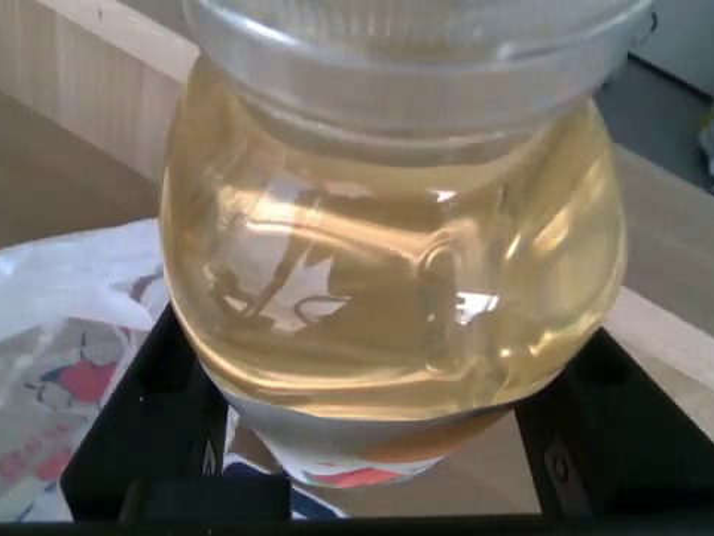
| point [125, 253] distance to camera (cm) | 30.5 |
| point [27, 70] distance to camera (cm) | 46.5 |
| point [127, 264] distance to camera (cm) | 31.1 |
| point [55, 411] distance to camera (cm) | 32.0 |
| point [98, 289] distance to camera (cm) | 32.9 |
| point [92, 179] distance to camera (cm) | 49.0 |
